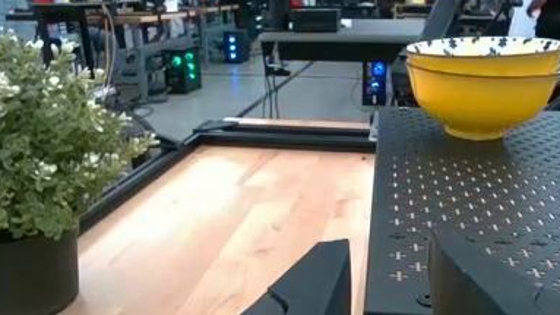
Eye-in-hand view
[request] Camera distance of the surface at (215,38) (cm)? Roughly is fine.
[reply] 474 cm
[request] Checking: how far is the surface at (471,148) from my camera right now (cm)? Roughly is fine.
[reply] 34 cm
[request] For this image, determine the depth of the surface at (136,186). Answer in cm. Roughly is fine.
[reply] 63 cm
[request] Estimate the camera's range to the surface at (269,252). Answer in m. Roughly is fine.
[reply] 0.47 m
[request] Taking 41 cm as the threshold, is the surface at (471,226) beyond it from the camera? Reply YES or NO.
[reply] NO
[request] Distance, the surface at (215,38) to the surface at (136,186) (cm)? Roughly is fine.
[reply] 430 cm
